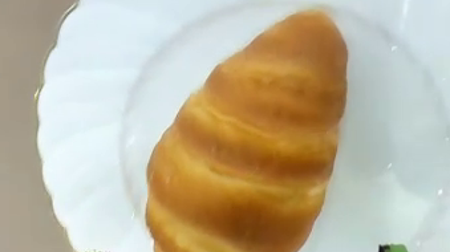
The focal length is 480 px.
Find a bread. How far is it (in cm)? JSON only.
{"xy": [247, 162], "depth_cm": 16.2}
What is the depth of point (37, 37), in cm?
20.8
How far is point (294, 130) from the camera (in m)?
0.161
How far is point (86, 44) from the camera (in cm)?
19.0
